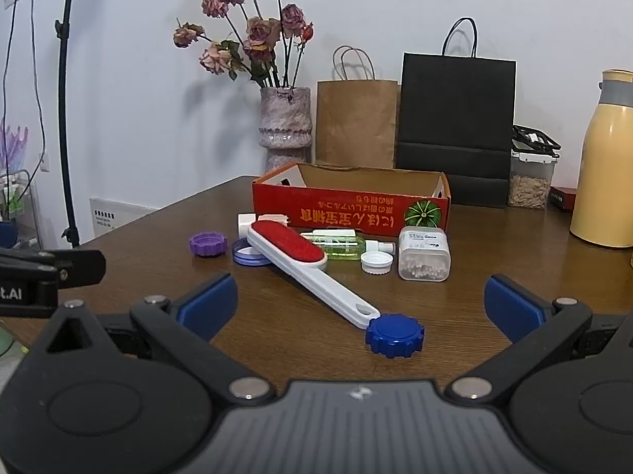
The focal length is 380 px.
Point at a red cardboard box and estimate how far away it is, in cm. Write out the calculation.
Pixel: (365, 200)
Edge pixels: (253, 193), (448, 206)
Apparent size = √((448 − 253)² + (206 − 193)²) = 195 px
True size ≈ 32.8 cm
Distance from the camera = focal length × true size / apparent size = 380 × 32.8 / 195 = 63.9 cm
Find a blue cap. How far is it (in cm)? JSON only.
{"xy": [393, 335], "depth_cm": 31.8}
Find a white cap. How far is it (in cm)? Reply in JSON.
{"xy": [374, 246], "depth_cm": 51.2}
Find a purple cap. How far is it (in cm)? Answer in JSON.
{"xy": [207, 243], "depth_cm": 49.2}
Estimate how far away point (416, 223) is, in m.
0.60
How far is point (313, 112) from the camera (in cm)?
97.7
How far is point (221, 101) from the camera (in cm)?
103.5
